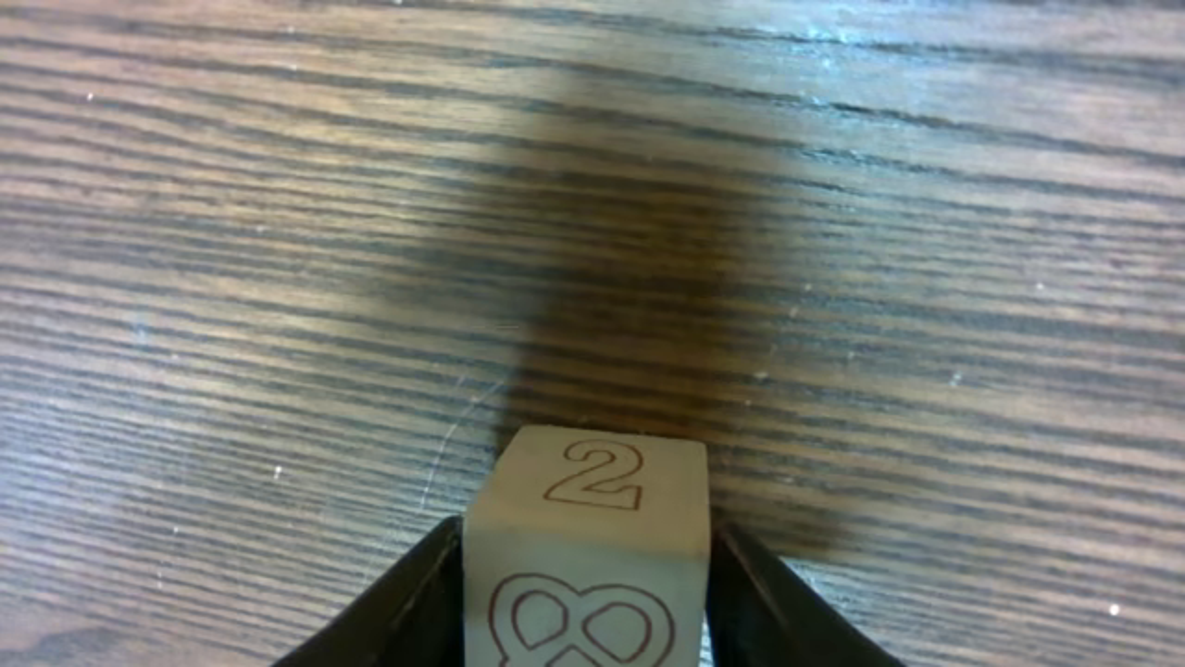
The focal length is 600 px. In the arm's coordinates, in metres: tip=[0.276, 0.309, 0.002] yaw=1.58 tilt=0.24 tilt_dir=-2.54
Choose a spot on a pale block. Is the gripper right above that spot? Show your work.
Pale block: at (586, 519)
Where the gripper would land: (586, 551)
Gap right in the image ≈ 0.002 m
Gap up in the image ≈ 0.017 m
Image right, in the arm's axes = (cos(yaw), sin(yaw)) = (cos(1.58), sin(1.58)) = (-0.009, 1.000)
Image up, in the arm's axes = (-sin(yaw), cos(yaw)) = (-1.000, -0.009)
Move = gap right * image right + gap up * image up = 0.002 * (-0.009, 1.000) + 0.017 * (-1.000, -0.009) = (-0.017, 0.002) m
Target = tip + move = (0.276, 0.309) + (-0.017, 0.002) = (0.259, 0.311) m
Length of the move = sqrt((-0.017)^2 + 0.002^2) = 0.017 m
Lined up (within 0.02 m)? 0.017 < 0.02, so yes
